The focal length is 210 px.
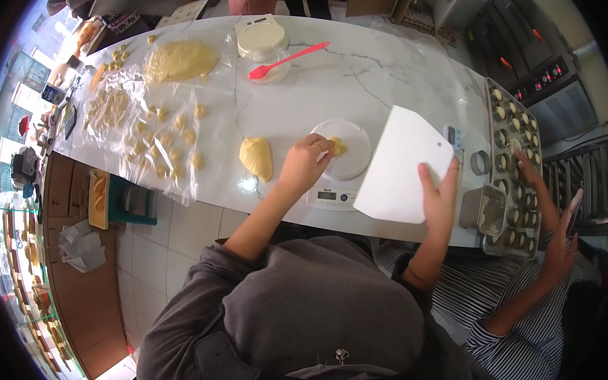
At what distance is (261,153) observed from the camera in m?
0.421

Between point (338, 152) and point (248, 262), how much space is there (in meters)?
0.260

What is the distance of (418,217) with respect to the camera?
292 millimetres

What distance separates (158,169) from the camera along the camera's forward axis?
416mm

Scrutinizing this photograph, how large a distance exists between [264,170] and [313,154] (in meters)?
0.135

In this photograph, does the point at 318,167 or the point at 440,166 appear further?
the point at 318,167

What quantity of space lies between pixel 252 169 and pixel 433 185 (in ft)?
1.119

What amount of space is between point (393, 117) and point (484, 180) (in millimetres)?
410

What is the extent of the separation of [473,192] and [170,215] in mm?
1554

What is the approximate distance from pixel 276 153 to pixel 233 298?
32.7cm

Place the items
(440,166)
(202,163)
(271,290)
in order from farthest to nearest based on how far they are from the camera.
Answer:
(202,163)
(440,166)
(271,290)

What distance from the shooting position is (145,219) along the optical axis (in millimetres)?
1139

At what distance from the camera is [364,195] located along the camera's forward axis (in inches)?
13.52

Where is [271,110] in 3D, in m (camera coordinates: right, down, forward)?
(-0.076, -0.184, 0.459)

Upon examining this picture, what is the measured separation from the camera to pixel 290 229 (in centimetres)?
44.2

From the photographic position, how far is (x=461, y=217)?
1.400 feet

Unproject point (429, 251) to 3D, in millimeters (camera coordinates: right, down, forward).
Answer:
(190, 94, 269)

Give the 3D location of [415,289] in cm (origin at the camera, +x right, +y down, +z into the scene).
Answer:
(17.7, 16.0, 27.4)

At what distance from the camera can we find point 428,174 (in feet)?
0.904

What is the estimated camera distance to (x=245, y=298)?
17.8 cm

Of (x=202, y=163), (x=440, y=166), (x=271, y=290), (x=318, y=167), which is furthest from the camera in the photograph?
(x=202, y=163)

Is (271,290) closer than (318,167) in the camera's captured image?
Yes

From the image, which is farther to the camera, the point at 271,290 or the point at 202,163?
the point at 202,163
